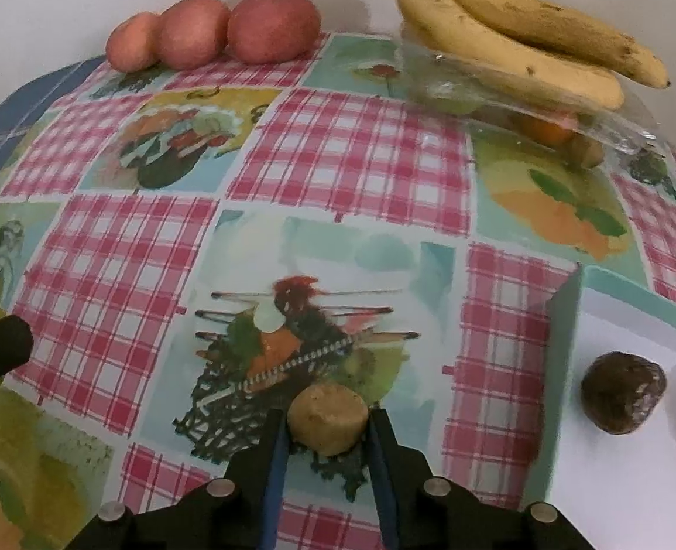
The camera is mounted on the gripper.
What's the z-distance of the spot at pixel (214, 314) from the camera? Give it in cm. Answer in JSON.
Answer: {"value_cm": 14.8}
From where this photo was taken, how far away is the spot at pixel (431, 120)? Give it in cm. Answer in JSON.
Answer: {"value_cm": 21.7}
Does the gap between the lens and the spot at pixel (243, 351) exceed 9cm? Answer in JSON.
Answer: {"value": true}
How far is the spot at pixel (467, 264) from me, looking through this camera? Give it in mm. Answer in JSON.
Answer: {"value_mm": 156}
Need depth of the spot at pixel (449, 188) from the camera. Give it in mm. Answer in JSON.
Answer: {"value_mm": 177}
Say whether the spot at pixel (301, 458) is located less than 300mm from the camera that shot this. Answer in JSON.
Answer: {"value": true}
